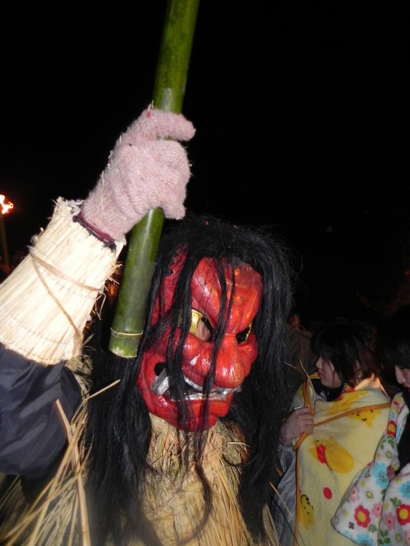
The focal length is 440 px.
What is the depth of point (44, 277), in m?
0.50
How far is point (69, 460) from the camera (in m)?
0.64
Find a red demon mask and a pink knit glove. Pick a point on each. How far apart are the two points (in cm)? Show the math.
Red demon mask: pixel (204, 344), depth ≈ 71.2 cm
Pink knit glove: pixel (142, 174), depth ≈ 48.6 cm
Gap in the image plane ≈ 23.5 cm
Depth gap = 71.2 − 48.6 = 22.6 cm
Straight-line distance = √(gap in the image plane² + depth gap²) = √(23.5² + 22.6²) = 32.6 cm
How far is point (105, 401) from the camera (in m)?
0.70
